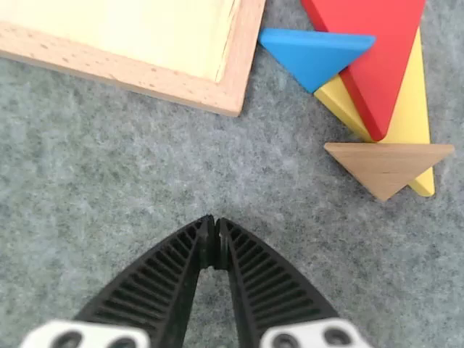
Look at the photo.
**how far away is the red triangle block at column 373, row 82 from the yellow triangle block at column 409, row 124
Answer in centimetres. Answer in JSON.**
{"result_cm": 2.8}

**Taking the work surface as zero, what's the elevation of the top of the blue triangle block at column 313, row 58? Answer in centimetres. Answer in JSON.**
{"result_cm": 3.1}

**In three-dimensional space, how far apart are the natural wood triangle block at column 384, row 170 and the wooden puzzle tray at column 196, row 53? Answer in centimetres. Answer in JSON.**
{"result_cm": 9.1}

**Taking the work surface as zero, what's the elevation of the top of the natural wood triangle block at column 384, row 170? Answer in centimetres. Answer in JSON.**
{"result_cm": 2.5}

